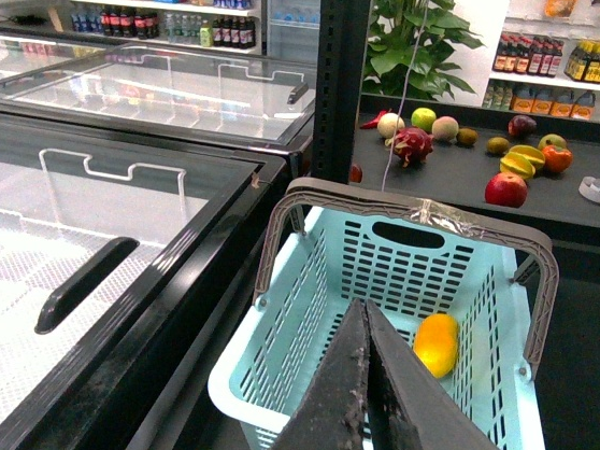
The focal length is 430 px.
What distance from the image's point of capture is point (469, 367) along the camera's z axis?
0.53m

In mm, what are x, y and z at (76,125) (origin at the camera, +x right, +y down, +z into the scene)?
(-492, -219, 962)

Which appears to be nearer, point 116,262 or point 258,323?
point 258,323

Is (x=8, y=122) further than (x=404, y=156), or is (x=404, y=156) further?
(x=404, y=156)

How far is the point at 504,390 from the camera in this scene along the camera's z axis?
0.40 meters

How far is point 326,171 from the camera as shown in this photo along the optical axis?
87.3 cm

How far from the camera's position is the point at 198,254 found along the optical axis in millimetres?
594

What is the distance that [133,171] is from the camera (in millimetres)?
896

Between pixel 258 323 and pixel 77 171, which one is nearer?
pixel 258 323

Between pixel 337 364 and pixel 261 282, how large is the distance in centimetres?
38.3

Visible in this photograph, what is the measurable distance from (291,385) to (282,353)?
0.249 feet

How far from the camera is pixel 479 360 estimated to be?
503mm

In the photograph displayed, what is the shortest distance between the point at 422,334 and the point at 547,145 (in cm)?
91.5

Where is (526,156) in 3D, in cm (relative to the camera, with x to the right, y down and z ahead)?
(64.7, -19.5, 119.8)

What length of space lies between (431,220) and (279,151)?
54.4cm

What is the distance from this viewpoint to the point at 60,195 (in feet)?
2.94

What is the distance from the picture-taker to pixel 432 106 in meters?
1.52

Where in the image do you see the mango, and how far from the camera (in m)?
[437,342], 0.602 m
